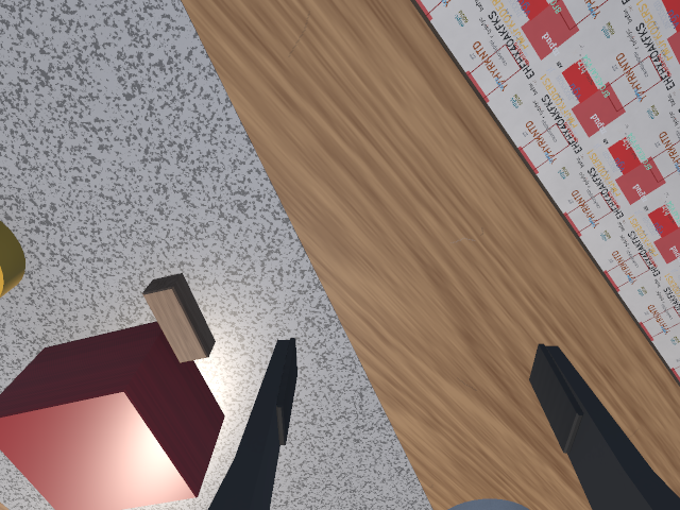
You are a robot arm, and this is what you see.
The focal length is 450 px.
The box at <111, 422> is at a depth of 239 mm.
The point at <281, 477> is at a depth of 352 mm.
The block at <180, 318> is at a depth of 263 mm.
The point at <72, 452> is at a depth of 251 mm.
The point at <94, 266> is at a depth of 269 mm.
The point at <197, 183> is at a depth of 242 mm.
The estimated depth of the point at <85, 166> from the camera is 240 mm.
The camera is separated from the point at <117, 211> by 252 mm.
